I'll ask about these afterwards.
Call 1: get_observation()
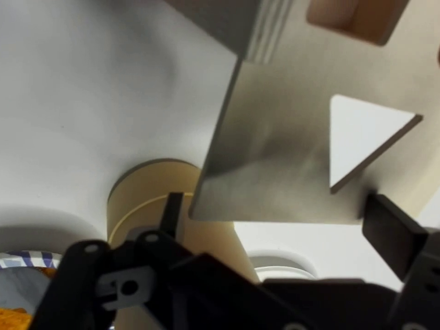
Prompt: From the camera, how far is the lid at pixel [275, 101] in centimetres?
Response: 11.5

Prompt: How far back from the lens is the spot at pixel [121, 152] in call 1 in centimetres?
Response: 24.8

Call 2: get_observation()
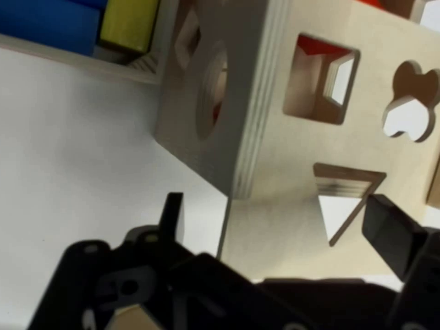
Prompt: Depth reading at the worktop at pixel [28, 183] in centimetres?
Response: 22.6

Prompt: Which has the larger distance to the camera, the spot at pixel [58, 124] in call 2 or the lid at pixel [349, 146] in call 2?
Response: spot at pixel [58, 124] in call 2

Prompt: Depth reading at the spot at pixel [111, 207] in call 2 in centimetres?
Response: 25.3

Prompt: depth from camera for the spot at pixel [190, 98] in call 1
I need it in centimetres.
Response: 24.2

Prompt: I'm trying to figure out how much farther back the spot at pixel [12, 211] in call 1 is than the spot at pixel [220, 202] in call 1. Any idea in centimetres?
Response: 11.2

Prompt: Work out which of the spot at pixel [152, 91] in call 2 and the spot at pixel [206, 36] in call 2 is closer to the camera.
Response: spot at pixel [206, 36] in call 2

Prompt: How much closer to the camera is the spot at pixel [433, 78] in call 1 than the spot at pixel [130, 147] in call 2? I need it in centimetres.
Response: 11.5

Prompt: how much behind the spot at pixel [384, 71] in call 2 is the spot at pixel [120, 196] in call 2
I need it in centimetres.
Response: 9.5

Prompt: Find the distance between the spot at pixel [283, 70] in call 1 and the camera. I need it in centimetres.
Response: 10.9

